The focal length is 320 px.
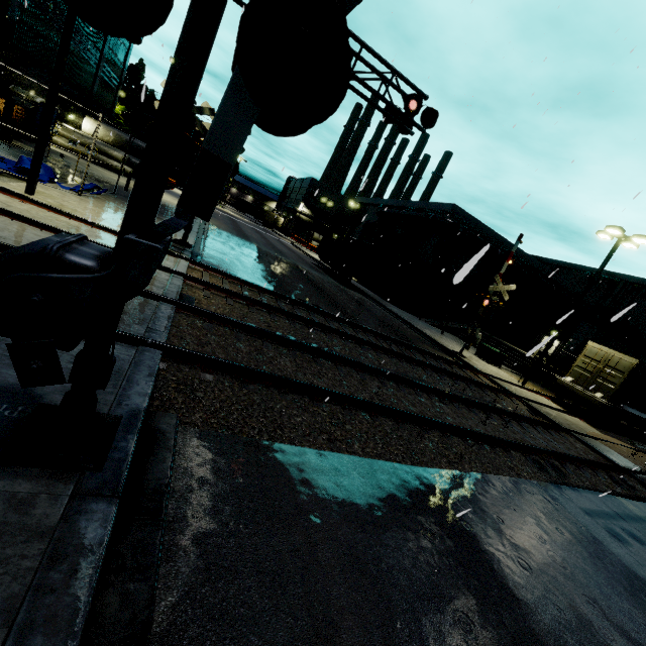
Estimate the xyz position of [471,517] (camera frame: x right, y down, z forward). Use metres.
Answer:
(2.29, 2.99, 4.97)

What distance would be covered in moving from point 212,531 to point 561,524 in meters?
6.61

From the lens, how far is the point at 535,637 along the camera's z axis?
345 centimetres

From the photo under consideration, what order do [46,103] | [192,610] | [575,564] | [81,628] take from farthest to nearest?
1. [46,103]
2. [575,564]
3. [192,610]
4. [81,628]

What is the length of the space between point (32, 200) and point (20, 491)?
31.4 ft

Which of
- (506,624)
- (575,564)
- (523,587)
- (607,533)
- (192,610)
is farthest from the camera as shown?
(607,533)

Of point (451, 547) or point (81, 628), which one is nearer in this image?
point (81, 628)

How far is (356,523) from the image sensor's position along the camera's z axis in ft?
12.5

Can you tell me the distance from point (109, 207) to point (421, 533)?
49.9 ft

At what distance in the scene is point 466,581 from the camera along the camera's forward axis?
147 inches

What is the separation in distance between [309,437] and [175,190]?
49.0 m

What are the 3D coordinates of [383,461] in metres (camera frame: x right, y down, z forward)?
(0.98, 2.27, 5.29)

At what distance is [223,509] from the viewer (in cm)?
319

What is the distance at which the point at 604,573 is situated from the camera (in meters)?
5.18

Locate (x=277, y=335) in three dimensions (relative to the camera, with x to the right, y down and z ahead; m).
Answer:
(-1.07, 0.29, 7.54)

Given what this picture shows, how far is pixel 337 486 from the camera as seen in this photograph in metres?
4.25

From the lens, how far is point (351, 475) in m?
4.58

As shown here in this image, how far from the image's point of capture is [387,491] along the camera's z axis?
4.62m

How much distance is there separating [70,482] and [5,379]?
144 cm

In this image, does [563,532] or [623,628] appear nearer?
[623,628]

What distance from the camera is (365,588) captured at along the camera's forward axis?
3.09 m

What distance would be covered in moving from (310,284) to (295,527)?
18.2 m
